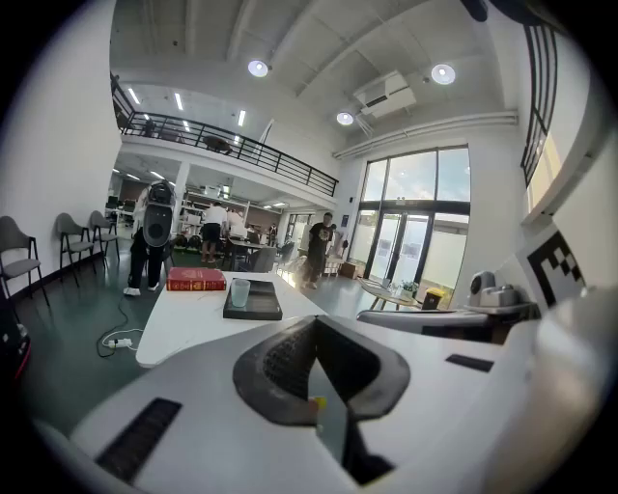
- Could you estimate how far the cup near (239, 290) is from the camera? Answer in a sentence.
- Seen from the camera, the cup near (239, 290) lies at a depth of 0.53 m.
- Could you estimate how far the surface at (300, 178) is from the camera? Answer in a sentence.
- Seen from the camera, the surface at (300, 178) lies at a depth of 4.69 m.
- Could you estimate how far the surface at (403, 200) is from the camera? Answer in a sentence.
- Seen from the camera, the surface at (403, 200) lies at a depth of 3.80 m.
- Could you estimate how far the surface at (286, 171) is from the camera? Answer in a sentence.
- Seen from the camera, the surface at (286, 171) lies at a depth of 4.33 m.
